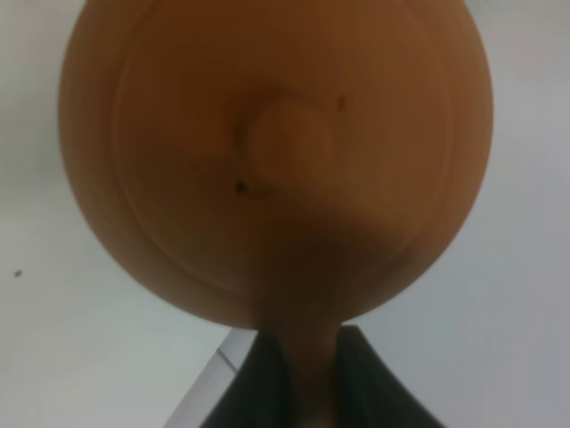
- How far apart are the point at (501,295) and the point at (11,113) in real space, point to point? Tell me briefly.
- Somewhere around 36.7 centimeters.
- How far is the point at (426,333) located from the point at (255,394)? Tell me briefly.
- That's roughly 37.8 centimeters.
- Is the point at (11,113) less than 7 centimeters away from where the picture was taken? Reply YES or NO.
- NO
- What is the distance between the camera and the point at (54,260)? Tell me briefly.
- Maybe 21.9 centimeters.
- Find the distance between the point at (143,398) and the camera. Tell me briefly.
- 39.0 centimeters from the camera.
- Say which is more distant from the camera: the point at (426,333) or the point at (255,394). Tell me briefly.
- Farther: the point at (426,333)
